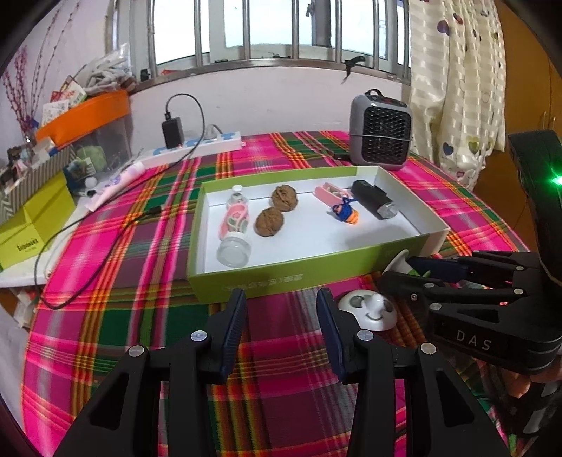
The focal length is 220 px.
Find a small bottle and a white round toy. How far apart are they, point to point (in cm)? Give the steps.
Small bottle: pixel (235, 249), depth ~ 17.3 cm
White round toy: pixel (373, 311), depth ~ 12.8 cm
Offset in the image plane ~ 10.6 cm
Depth offset = 17.3 - 12.8 = 4.5 cm
Straight-line distance = sqrt(offset in the image plane**2 + depth offset**2) = sqrt(10.6**2 + 4.5**2) = 11.5 cm
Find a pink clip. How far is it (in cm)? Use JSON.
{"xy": [328, 194], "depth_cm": 24.8}
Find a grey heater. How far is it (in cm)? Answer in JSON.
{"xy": [379, 119], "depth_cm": 28.4}
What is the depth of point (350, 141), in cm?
32.8
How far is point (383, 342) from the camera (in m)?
0.07
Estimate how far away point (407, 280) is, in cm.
13.1
